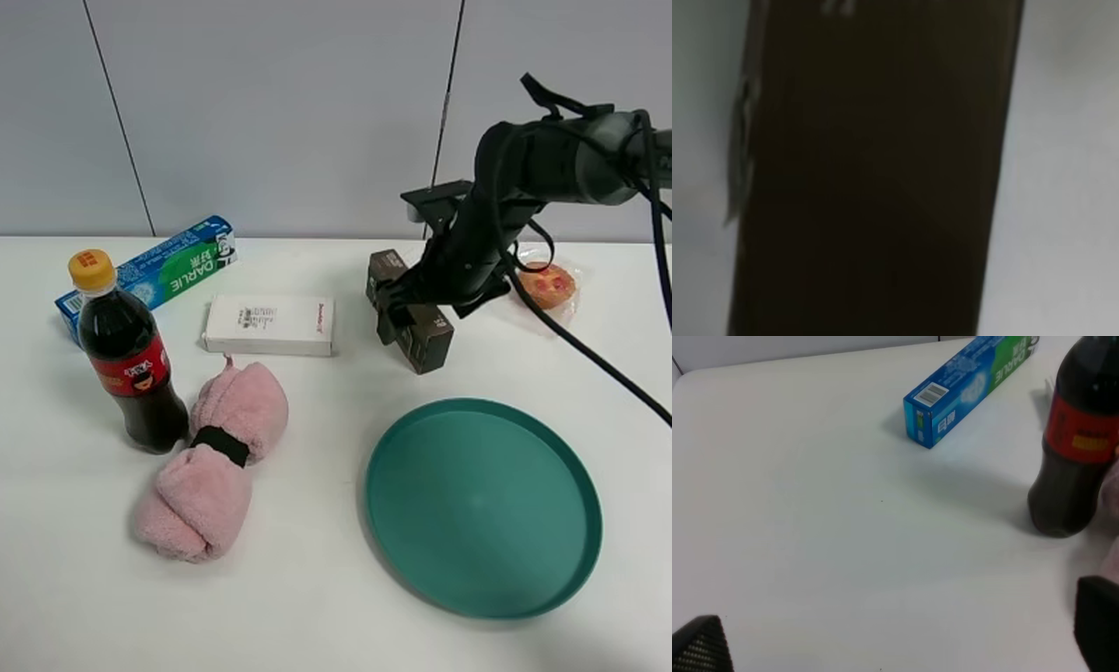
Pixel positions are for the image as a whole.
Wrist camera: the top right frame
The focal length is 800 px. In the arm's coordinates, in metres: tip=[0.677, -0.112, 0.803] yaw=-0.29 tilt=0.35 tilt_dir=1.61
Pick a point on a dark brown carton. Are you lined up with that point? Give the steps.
Dark brown carton: at (909, 82)
Spot straight below the gripper: (822, 256)
Gap right in the picture: about 0.012 m
Gap up in the picture: about 0.029 m
Picture right, in the arm's axes = (cos(yaw), sin(yaw)) = (cos(-0.29), sin(-0.29)) = (0.958, -0.286)
Picture up, in the arm's axes = (-sin(yaw), cos(yaw)) = (0.286, 0.958)
Move = gap right * picture right + gap up * picture up = 0.012 * (0.958, -0.286) + 0.029 * (0.286, 0.958) = (0.020, 0.024) m
Goal = tip + move = (0.677, -0.112) + (0.020, 0.024) = (0.697, -0.088) m
Distance to move = sqrt(0.020^2 + 0.024^2) = 0.031 m
Lined up (within 0.02 m)? 0.031 >= 0.02, so no
